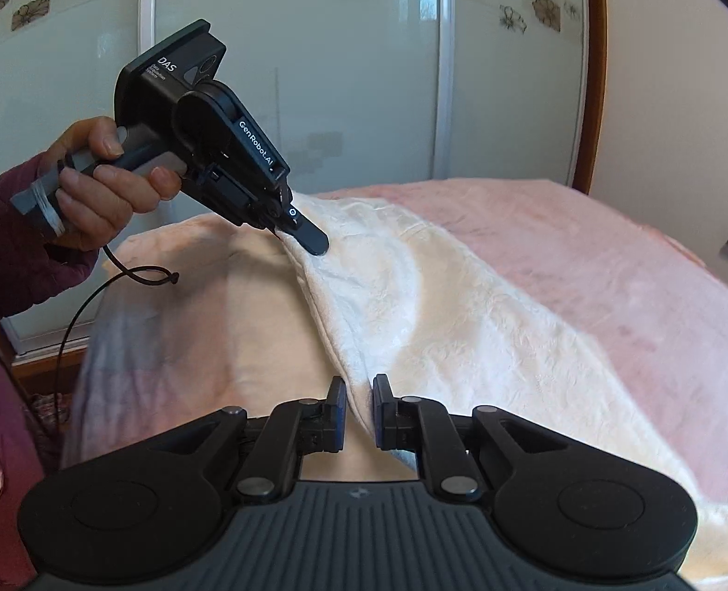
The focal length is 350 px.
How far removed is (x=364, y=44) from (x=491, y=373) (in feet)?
3.029

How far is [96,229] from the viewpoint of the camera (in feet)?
0.640

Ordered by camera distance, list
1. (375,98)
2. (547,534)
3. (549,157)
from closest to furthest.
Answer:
(547,534) < (375,98) < (549,157)

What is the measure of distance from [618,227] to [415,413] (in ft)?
2.038

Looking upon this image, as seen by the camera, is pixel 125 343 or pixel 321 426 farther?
pixel 125 343

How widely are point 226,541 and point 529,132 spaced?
1.471 m

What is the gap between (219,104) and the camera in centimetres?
18.8

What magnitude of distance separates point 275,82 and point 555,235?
0.738 m

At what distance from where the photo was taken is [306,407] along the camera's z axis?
0.097 meters

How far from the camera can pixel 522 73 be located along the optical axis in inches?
38.97

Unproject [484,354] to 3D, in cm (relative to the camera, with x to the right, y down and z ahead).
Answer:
(7.7, 3.7, 20.7)

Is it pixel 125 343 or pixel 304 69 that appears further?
pixel 304 69

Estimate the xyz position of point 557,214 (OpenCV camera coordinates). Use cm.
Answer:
(33.0, -14.1, 51.2)

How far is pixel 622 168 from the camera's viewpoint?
115.9 cm

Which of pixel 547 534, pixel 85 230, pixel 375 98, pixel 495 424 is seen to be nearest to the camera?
pixel 547 534

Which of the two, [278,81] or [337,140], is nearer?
[278,81]

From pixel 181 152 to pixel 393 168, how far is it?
0.843 metres

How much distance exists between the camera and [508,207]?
0.514 meters

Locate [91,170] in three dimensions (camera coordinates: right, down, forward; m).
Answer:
(-0.195, -0.092, 0.177)

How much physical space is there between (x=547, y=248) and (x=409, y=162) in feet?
2.244

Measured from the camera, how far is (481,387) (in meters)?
0.188

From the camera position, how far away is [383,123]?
898 mm

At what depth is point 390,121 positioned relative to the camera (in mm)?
904
